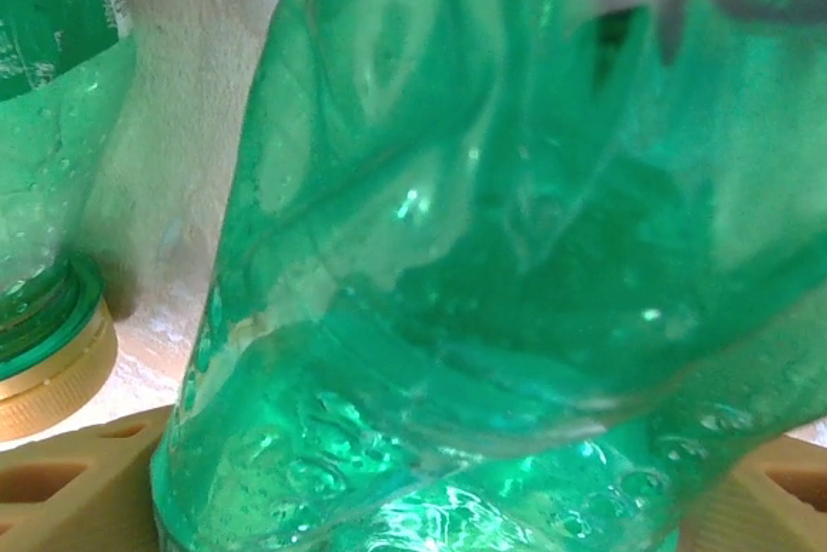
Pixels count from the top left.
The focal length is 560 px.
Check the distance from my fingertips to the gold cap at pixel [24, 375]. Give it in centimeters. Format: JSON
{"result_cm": 6.5}
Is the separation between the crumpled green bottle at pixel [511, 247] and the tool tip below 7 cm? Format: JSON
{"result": true}
